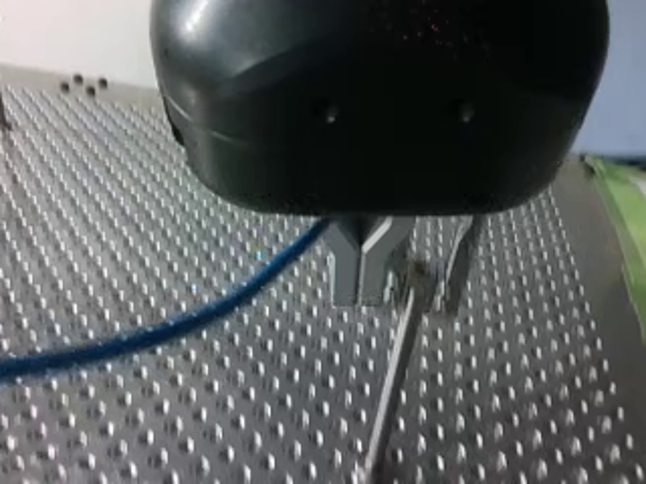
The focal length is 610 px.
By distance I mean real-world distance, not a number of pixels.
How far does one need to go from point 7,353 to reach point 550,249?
38.9cm

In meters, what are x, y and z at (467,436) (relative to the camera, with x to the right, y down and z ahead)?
(0.074, 0.100, 0.315)

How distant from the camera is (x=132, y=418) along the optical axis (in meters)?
0.304

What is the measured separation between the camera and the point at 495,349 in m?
0.376

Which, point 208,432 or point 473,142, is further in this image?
point 208,432

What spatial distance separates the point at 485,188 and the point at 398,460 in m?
0.234

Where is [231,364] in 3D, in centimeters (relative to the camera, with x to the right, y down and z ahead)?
(-5.2, 6.9, 34.1)

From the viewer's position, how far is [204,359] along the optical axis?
0.341 meters

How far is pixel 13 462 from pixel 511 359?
0.897 ft

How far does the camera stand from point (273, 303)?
0.392m

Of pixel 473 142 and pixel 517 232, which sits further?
pixel 517 232

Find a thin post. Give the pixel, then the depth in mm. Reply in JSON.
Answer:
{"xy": [392, 394], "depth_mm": 263}

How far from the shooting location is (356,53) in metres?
0.080

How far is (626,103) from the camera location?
2.400 feet

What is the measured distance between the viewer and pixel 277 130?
0.290 ft

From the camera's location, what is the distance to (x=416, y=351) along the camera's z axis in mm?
367

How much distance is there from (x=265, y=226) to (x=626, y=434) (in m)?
0.277

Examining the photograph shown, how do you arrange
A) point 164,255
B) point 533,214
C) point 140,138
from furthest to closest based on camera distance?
1. point 140,138
2. point 533,214
3. point 164,255
